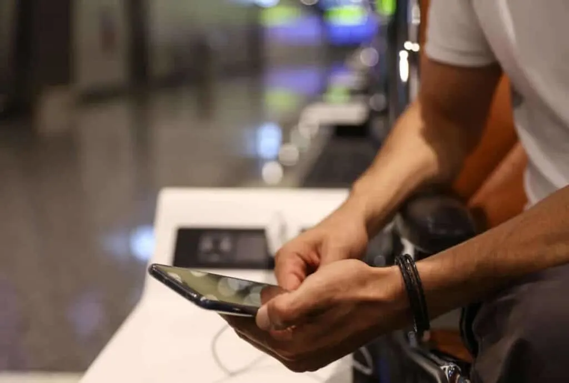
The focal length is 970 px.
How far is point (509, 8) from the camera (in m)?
1.013
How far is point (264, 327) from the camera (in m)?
0.848
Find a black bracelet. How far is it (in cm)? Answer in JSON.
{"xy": [414, 293], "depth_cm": 83.1}
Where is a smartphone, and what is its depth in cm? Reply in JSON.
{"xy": [213, 290], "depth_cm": 87.2}
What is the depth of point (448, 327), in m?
1.066
